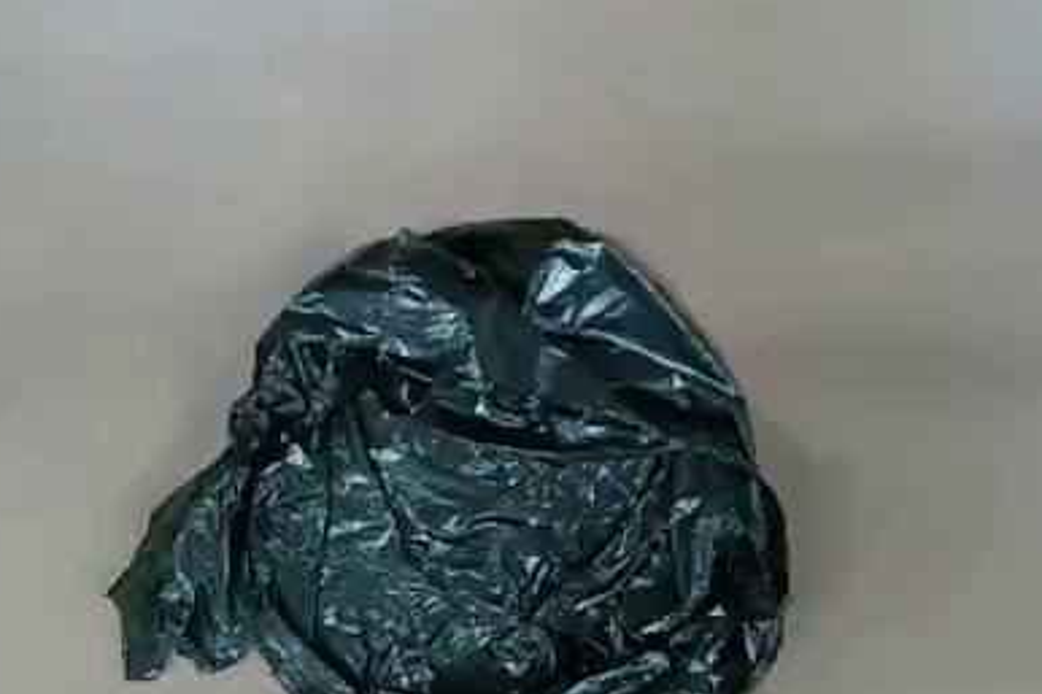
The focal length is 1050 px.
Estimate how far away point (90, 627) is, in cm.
65.3
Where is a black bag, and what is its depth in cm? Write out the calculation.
Location: (487, 519)
Edges: (246, 397), (771, 663)
Span in the image = sqrt((771 - 246)^2 + (663 - 397)^2) = 589 px
Physical span ≈ 33.1 cm
Distance from the camera = focal length * physical span / span in the image = 1050 * 33.1 / 589 = 59.0 cm
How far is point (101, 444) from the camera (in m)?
0.61
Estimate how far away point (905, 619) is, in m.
0.65
